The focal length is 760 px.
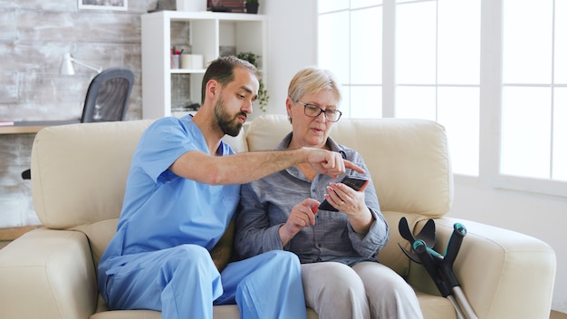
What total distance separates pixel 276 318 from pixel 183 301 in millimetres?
296

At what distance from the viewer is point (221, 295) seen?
7.64ft

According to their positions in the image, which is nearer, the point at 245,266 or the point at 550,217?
the point at 245,266

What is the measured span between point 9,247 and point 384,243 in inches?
45.9

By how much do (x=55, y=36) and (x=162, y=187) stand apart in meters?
3.51

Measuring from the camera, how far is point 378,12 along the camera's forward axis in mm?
4691

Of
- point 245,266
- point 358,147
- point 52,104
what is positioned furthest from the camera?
point 52,104

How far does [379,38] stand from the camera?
15.4ft

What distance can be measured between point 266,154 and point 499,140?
74.2 inches

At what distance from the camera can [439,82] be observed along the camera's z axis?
425 cm

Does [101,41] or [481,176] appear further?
[101,41]

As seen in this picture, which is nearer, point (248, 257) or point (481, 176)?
point (248, 257)

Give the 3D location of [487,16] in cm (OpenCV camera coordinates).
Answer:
(103, -72, 385)

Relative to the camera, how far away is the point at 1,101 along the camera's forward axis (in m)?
5.38

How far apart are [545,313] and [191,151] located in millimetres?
1190

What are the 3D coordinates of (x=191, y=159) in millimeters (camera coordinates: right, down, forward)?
(-279, -1, 2314)

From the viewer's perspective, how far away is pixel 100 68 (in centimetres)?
568

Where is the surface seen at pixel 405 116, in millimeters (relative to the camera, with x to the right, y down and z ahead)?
(718, -253, 4488)

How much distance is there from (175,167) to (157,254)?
0.88 ft

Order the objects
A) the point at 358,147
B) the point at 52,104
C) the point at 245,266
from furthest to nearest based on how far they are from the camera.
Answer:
the point at 52,104
the point at 358,147
the point at 245,266

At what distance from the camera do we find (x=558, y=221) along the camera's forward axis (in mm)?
3559

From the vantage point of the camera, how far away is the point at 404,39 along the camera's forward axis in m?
4.49

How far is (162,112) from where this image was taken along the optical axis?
5551mm
